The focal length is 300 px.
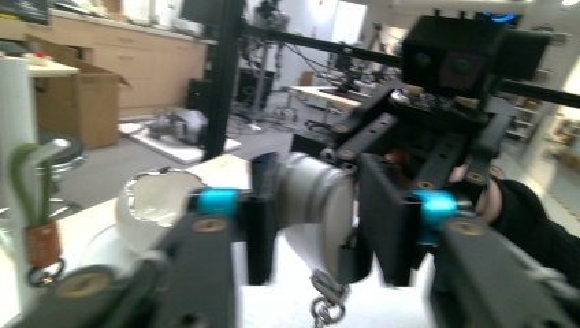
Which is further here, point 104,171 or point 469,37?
point 104,171

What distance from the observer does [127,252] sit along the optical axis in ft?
1.283

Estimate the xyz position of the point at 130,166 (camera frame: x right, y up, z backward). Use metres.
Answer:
(-1.064, -0.014, -1.971)

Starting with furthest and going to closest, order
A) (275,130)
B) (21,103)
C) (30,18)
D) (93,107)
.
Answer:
(275,130) → (93,107) → (30,18) → (21,103)

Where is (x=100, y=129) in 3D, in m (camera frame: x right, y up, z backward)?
(-1.345, 0.247, -2.091)

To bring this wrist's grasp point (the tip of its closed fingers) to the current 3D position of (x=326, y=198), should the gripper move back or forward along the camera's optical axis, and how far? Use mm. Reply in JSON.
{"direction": "back", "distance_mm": 20}

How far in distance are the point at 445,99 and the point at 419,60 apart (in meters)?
0.028

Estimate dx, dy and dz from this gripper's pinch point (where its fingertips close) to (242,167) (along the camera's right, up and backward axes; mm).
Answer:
(-138, -2, -690)

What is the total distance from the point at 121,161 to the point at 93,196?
469 millimetres

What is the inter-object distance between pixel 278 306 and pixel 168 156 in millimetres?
2058

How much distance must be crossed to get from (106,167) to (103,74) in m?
0.633

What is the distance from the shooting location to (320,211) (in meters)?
0.094

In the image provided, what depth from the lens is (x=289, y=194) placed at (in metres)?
0.100

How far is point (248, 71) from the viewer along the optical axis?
12.423 ft

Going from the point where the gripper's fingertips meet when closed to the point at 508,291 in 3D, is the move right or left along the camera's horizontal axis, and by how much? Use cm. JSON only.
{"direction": "right", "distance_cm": 2.9}

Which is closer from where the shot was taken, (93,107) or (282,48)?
(93,107)

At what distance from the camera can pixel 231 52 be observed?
1.405 m

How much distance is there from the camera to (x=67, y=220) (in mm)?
466

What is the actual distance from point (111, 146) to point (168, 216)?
2.093 m

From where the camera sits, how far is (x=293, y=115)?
4.411 metres

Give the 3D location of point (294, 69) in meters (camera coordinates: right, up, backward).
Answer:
(0.073, 1.549, -4.838)

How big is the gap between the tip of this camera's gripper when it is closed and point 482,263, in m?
0.063

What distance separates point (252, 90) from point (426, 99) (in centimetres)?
382.4

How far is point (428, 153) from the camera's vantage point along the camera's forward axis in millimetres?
173

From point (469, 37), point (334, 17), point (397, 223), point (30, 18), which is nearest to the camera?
point (397, 223)

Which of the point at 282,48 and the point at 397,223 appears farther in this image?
the point at 282,48

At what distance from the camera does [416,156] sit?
17.6 centimetres
